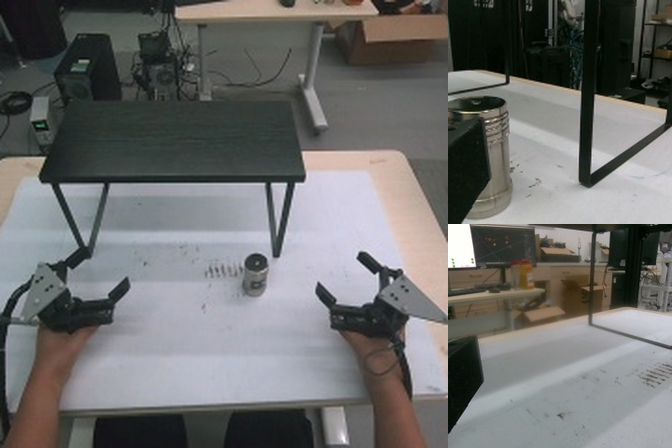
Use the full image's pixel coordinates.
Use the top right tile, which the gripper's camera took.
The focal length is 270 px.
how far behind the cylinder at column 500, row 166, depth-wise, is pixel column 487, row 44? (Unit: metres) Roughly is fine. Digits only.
2.0
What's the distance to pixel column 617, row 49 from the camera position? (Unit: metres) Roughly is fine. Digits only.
2.5
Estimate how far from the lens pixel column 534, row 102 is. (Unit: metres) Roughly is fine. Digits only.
0.5
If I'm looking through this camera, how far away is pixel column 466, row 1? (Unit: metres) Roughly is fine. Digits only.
2.0
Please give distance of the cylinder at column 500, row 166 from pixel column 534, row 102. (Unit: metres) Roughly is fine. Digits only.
0.3
